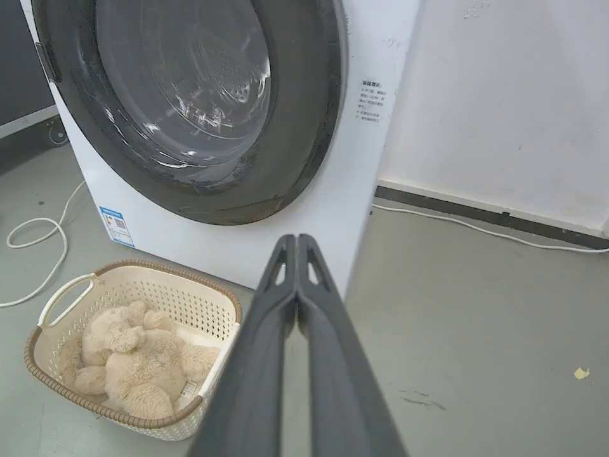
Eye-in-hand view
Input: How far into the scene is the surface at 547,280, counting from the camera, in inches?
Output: approximately 32.7 in
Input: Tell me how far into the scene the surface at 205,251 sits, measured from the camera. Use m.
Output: approximately 0.670 m
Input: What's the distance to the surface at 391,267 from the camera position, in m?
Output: approximately 0.834 m
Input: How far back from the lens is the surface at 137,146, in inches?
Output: approximately 20.6 in
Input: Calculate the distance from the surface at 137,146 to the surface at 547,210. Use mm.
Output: approximately 1075 mm
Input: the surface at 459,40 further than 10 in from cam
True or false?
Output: true
